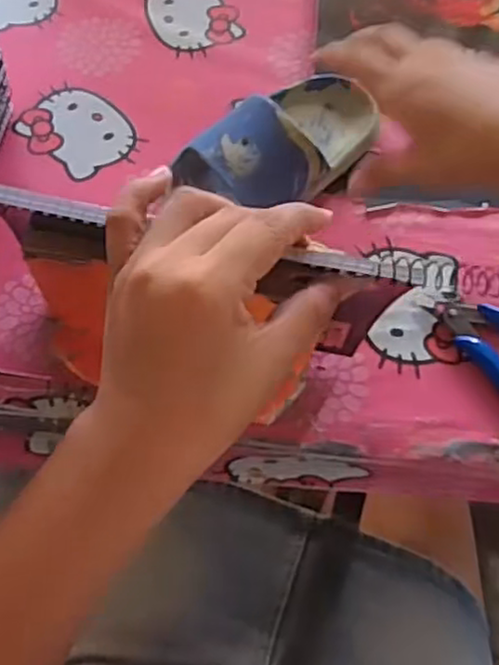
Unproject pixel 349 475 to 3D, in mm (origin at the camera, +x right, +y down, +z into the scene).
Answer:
(62, 89, 473)

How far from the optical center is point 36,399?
411 millimetres

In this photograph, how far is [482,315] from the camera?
1.488 ft

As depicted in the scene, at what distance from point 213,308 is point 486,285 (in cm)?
28.3

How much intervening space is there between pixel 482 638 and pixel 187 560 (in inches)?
9.36

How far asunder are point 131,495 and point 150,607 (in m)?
0.295

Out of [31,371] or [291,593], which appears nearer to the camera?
[31,371]

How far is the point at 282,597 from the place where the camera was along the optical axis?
1.772 ft

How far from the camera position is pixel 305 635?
0.524 metres

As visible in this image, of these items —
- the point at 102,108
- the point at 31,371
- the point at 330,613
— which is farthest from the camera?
the point at 330,613

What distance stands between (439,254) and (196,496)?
0.910 ft

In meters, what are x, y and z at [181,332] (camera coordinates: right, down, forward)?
(-0.025, -0.001, 0.243)

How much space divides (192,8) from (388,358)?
322mm

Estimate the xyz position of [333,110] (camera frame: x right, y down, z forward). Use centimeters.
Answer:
(6.1, -16.5, 49.0)

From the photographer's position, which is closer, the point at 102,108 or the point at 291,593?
the point at 102,108

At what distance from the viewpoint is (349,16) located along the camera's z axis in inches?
20.56

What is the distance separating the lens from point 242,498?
591 millimetres

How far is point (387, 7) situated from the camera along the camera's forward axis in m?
0.524

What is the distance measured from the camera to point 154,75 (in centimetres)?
50.2

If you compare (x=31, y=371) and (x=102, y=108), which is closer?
(x=31, y=371)

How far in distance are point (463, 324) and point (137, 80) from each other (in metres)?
0.293

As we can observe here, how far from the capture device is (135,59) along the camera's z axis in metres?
0.506

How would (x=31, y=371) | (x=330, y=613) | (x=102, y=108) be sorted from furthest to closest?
(x=330, y=613) > (x=102, y=108) > (x=31, y=371)
